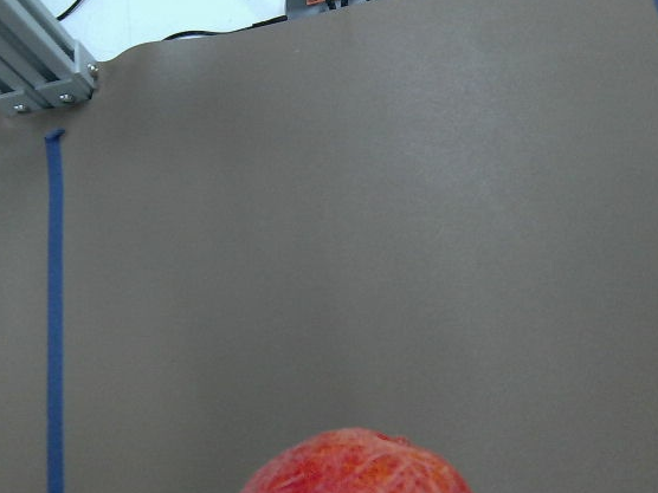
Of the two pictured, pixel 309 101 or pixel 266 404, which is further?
pixel 309 101

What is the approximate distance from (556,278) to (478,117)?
10.8cm

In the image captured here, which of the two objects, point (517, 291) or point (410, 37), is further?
point (410, 37)

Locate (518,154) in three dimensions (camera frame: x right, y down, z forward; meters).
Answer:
(0.113, -0.055, 0.330)

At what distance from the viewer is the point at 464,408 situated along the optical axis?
0.294m

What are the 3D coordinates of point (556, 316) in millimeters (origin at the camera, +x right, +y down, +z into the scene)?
(124, 38, 301)

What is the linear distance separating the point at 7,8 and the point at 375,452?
0.339 m

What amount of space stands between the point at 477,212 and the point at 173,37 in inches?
14.55

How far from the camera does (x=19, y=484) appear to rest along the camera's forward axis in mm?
310

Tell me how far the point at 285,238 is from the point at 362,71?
4.83 inches

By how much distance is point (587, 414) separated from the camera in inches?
11.25

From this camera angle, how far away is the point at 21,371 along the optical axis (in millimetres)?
329

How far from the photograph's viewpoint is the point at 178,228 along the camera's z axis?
1.127 ft

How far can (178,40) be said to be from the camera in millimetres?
386

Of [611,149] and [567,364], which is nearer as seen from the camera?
[567,364]

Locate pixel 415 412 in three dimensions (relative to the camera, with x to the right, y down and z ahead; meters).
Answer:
(0.047, 0.090, 0.296)

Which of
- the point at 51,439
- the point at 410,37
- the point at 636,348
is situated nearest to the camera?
the point at 636,348

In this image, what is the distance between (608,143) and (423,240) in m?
0.122

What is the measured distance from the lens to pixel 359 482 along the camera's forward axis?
12.6cm

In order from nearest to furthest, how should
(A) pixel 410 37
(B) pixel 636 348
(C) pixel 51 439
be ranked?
1. (B) pixel 636 348
2. (C) pixel 51 439
3. (A) pixel 410 37

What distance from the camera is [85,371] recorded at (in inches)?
12.76

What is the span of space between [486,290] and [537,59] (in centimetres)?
15.1

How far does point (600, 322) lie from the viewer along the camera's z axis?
0.297 m
